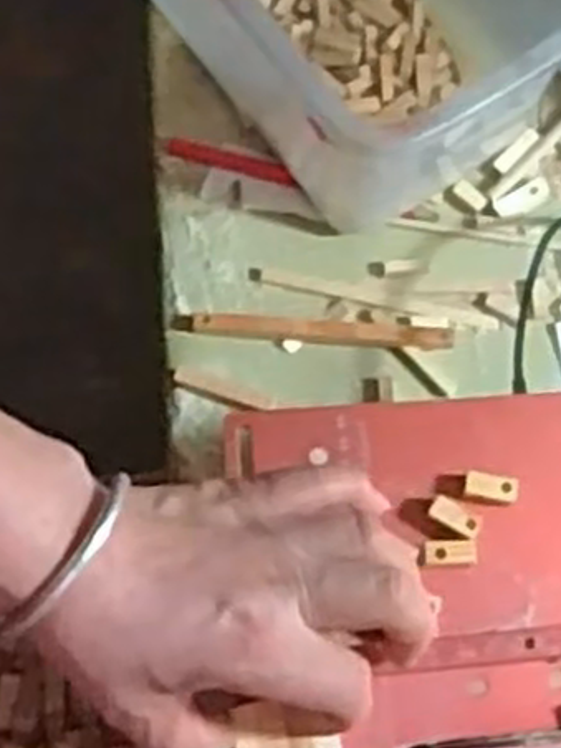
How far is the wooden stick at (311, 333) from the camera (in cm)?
67.3
